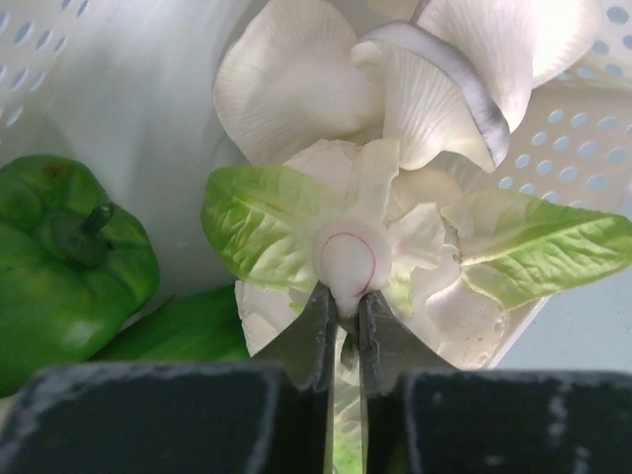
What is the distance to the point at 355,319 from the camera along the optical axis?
0.12 metres

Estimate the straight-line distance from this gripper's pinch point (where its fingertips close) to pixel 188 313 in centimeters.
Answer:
7.2

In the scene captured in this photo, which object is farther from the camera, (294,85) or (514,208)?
(294,85)

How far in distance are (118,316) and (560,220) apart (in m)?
0.15

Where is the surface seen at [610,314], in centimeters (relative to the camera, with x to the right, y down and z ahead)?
(23.6, 6.2, 31.8)

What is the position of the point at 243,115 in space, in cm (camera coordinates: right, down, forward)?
(-3.1, -5.3, 18.8)

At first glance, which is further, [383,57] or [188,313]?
[188,313]

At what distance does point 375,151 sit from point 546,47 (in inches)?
2.73

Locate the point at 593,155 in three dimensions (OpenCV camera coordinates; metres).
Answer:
(0.129, -0.038, 0.185)

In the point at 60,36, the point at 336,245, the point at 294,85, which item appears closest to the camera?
the point at 336,245

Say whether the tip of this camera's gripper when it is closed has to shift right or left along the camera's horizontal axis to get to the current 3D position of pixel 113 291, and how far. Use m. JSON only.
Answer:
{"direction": "left", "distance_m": 0.082}

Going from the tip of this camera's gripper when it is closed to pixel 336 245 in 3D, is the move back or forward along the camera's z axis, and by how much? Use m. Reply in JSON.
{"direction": "back", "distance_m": 0.027}

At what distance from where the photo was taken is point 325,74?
170 mm

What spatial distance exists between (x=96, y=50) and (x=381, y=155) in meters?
0.12

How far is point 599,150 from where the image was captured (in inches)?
7.22

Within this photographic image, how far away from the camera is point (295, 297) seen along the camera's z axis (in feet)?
0.45

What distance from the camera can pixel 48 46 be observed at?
14.7 cm

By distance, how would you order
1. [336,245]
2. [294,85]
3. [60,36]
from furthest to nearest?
[294,85], [60,36], [336,245]

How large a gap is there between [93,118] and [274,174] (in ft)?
0.30

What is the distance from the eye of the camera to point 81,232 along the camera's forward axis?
0.15m

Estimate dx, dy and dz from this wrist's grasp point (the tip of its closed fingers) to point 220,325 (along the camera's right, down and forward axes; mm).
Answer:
(-51, 17, 30)

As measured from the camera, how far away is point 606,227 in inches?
5.07

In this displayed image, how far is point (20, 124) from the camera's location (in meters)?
0.17

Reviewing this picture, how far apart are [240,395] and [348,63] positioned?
0.16 metres

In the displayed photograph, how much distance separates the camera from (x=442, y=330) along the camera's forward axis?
0.463ft

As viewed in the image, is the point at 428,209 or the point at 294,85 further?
the point at 294,85

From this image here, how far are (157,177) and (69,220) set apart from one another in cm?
5.0
